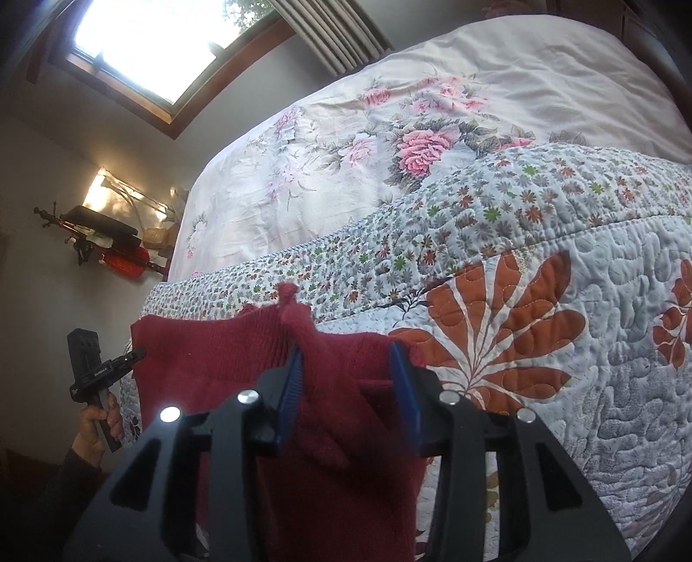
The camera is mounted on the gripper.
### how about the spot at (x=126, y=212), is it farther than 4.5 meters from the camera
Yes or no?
no

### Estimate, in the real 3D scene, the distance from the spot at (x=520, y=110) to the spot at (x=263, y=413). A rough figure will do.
Looks like 61 centimeters.

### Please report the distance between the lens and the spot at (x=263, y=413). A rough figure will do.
7 centimeters.

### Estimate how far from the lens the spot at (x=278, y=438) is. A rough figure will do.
I'd say 6 centimeters.

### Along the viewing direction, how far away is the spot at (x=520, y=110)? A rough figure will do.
Depth: 36 centimeters.

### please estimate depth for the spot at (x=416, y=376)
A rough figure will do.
Looks like 9 centimeters.

